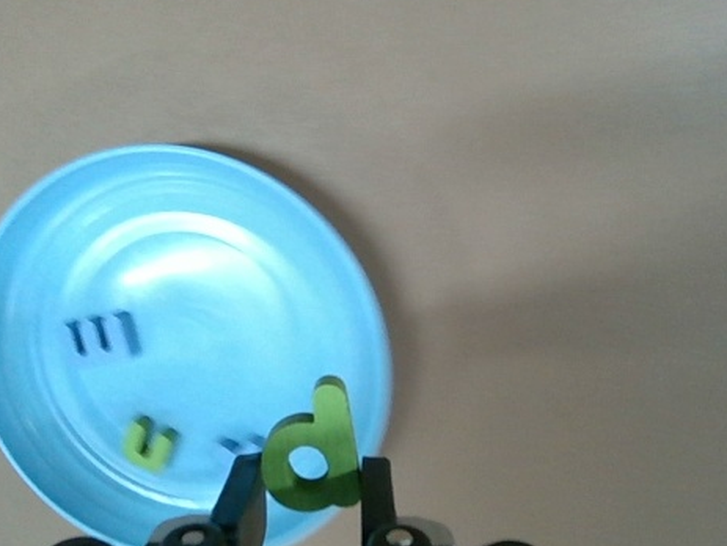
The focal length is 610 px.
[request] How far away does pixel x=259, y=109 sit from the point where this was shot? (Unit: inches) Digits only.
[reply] 10.8
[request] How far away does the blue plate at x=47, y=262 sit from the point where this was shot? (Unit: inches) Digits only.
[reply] 11.3
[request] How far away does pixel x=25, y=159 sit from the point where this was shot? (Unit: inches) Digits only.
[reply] 11.5
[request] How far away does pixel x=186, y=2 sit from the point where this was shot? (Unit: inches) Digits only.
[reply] 10.6
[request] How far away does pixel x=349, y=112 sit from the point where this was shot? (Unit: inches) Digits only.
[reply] 10.6
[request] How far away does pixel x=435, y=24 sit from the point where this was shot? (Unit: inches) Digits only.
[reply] 10.2
